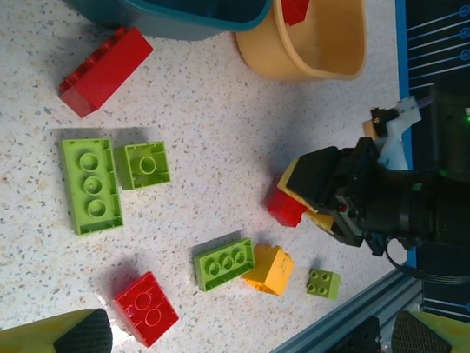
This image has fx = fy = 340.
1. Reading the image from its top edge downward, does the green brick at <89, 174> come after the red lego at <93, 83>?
yes
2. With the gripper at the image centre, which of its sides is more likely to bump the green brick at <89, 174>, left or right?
left
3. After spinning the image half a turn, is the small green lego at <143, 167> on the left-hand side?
no
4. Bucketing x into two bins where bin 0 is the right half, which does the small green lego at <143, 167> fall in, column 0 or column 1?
column 1
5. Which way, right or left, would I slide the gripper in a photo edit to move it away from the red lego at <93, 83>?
right
